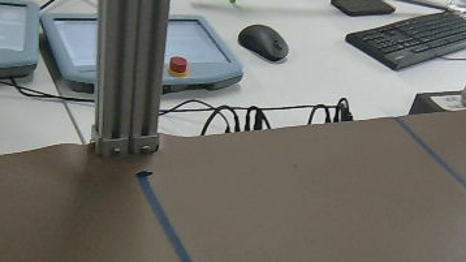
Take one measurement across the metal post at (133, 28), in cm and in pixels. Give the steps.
Physical size ~ 6.2 cm
Opposite edges: (99, 27), (165, 30)
Apparent size = sqrt((165 - 99)**2 + (30 - 27)**2) = 66 px
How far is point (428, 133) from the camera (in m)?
0.863
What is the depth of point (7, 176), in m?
0.593
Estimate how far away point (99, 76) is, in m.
0.590
